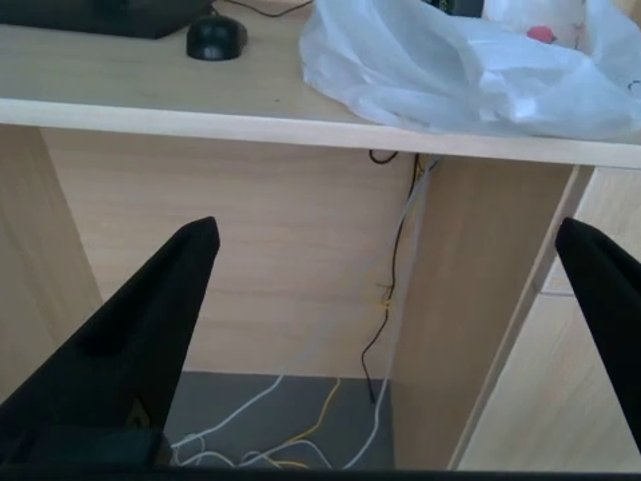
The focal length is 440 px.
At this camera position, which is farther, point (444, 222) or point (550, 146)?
point (444, 222)

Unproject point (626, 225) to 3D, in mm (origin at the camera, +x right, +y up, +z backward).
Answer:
(270, 14, -361)

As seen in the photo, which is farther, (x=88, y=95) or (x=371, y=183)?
(x=371, y=183)

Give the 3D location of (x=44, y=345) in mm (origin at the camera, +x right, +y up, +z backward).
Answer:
(-557, -214, -930)

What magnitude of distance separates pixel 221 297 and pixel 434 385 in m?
0.563

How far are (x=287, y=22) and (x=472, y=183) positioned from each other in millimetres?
319

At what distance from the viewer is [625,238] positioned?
371 millimetres

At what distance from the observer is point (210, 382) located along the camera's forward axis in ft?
3.973

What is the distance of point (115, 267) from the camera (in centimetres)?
103.8

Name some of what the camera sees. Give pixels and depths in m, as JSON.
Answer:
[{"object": "bag", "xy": [480, 67], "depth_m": 0.222}]

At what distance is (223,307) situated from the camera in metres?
1.091

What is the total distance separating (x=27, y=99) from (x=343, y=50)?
0.230 m

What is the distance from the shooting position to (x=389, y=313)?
1040 mm

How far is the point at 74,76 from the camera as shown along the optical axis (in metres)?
0.373

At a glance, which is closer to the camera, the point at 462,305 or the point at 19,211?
the point at 462,305

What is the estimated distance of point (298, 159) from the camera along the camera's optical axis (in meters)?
0.842

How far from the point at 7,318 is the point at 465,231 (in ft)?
2.668

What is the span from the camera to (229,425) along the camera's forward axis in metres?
1.128
